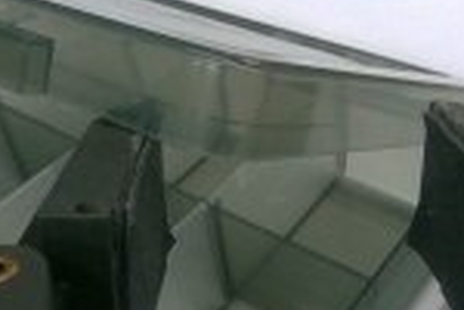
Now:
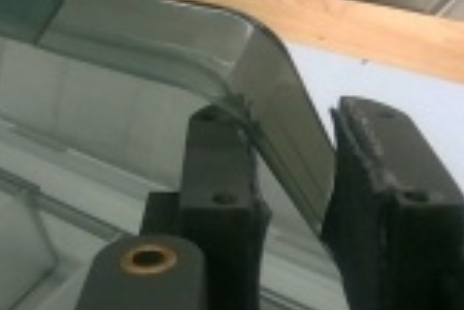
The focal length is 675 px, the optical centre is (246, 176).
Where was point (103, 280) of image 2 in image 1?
on the gripper
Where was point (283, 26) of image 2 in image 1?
out of view
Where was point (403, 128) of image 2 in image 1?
on the gripper
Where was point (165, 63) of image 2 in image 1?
moved
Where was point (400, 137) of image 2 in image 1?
on the gripper
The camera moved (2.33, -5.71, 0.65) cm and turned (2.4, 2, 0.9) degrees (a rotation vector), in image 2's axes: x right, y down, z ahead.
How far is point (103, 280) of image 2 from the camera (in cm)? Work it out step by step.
Match in image 1: it moves with the camera, so can't triangulate
Depth by eye ~ 7.0 cm
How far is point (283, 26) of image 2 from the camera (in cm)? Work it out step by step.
Match in image 1: out of view, so can't triangulate
Depth by eye ~ 45.9 cm
